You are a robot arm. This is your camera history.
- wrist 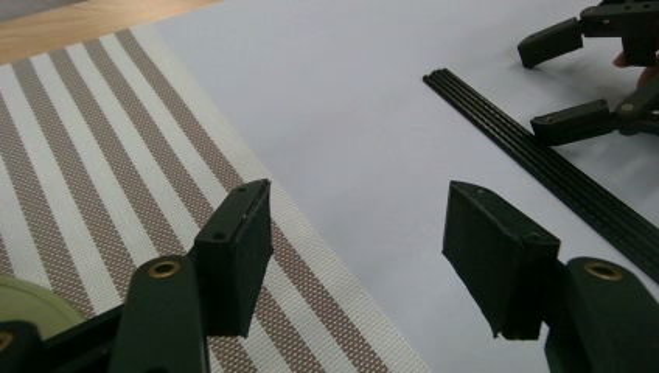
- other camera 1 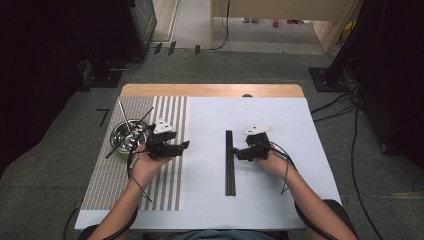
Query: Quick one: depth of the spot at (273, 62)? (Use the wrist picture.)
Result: 25.1 cm
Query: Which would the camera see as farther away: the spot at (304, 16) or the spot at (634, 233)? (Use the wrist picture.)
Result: the spot at (304, 16)
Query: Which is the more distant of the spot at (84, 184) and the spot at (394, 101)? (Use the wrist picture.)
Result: the spot at (394, 101)
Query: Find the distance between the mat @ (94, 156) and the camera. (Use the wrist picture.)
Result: 19.6 cm
